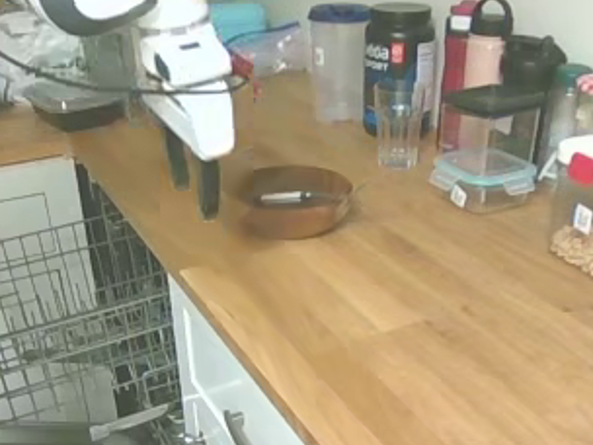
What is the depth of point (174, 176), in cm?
92.5
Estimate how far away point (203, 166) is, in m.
0.823
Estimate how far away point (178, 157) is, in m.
0.914
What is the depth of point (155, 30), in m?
0.747
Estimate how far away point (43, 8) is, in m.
0.674
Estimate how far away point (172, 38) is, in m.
0.751
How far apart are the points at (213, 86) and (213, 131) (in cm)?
4.4
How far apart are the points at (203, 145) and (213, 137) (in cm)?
1.3
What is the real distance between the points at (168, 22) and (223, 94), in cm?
8.6
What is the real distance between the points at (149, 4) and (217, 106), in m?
0.112
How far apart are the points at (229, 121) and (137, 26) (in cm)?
13.0
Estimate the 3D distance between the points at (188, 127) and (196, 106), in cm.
4.5
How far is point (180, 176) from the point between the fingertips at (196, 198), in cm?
4.2
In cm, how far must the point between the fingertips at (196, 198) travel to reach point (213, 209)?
4.9
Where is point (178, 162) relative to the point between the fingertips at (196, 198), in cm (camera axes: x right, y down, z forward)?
-2.3, -4.4, 1.0
